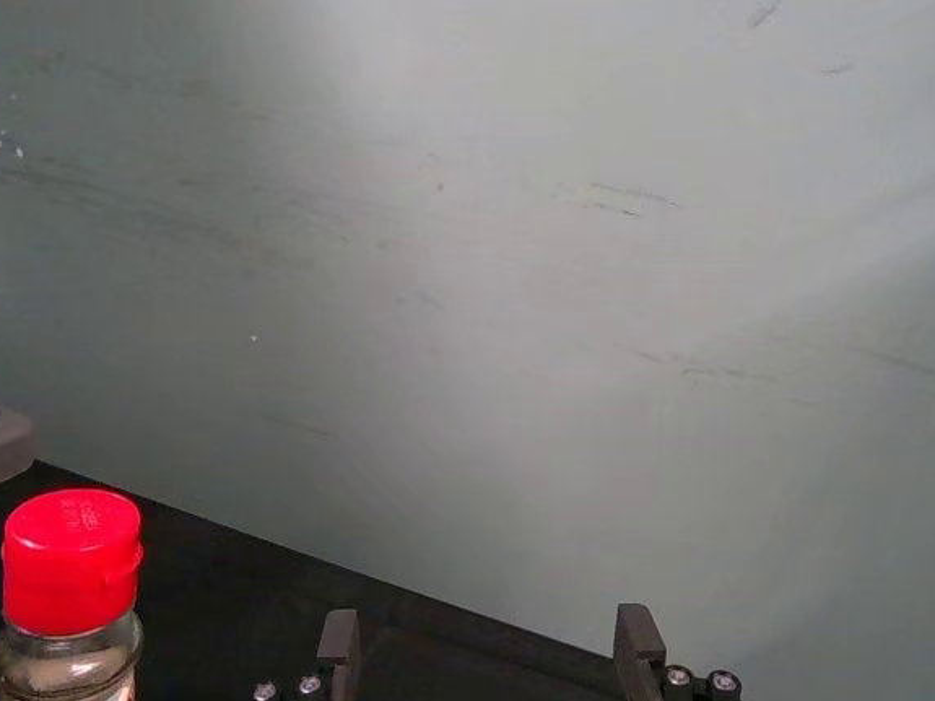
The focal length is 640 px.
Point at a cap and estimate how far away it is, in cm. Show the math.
Location: (73, 552)
Opposite edges: (72, 490), (72, 633)
Span in pixels = 633 - 490 = 143 px
Real span ~ 3.4 cm
Distance = focal length * real span / span in pixels = 640 * 3.4 / 143 = 15.2 cm
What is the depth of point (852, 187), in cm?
56.1
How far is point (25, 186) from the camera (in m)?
0.749
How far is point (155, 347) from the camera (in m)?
0.768
